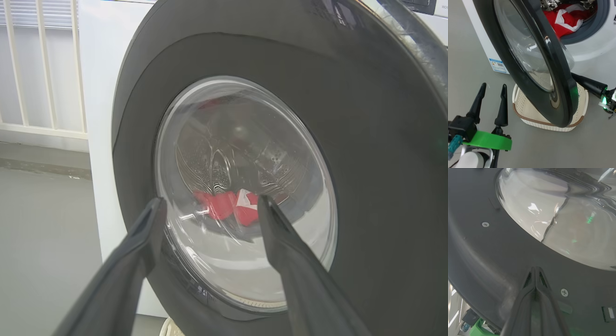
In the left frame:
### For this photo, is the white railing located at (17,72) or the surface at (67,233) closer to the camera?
surface at (67,233)

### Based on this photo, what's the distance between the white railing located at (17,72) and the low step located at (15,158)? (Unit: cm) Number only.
48

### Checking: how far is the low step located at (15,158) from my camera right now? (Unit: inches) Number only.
50

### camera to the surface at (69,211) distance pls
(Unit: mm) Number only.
999

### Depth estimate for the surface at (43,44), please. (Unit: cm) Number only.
114

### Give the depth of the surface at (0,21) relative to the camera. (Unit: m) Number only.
1.10

